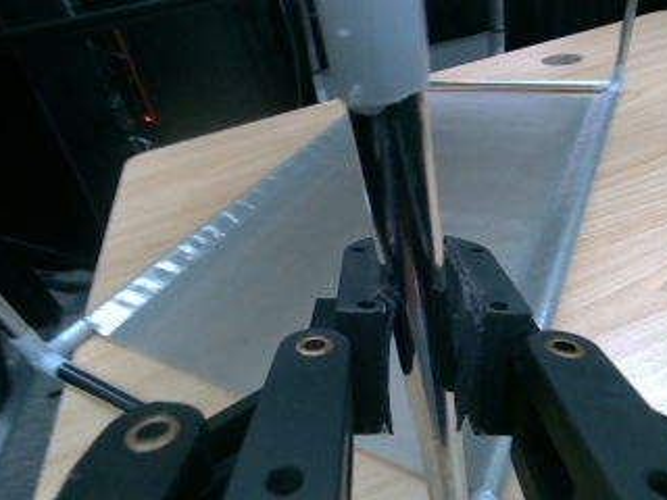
Estimate the camera's range to pixel (246, 26). Use inches. Round it. Answer in a sentence. Pixel (246, 26) sits about 69 inches away.
By what amount is pixel (7, 459) deeper than the corner post at pixel (401, 157)? Use inches. Round it. Tell me briefly. 38 inches more distance.
Do you think pixel (42, 326) or pixel (161, 73) is closer to the camera? Answer in a sentence. It looks like pixel (42, 326) is nearer.
What distance separates pixel (528, 188) from the camera? Use inches. Round it. Tell me briefly. Roughly 13 inches.
How far is it from pixel (42, 326) over to pixel (413, 476)? Use inches. Round it. Tell me briefly. ~57 inches
How far is pixel (311, 217) from where the picture was taken? Use inches. Round it. Tell me briefly. Around 14 inches.
